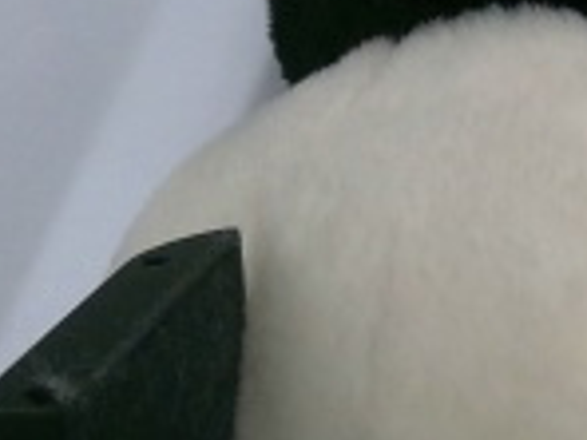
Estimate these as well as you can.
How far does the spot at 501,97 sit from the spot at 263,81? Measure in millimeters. 156 mm
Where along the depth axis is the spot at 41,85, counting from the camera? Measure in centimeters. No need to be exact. 26 cm
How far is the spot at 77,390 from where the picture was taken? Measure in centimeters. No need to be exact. 7 cm
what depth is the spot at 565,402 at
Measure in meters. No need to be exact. 0.08 m
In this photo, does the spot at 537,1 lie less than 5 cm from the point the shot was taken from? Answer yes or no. no
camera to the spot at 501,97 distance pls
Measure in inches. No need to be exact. 4 in
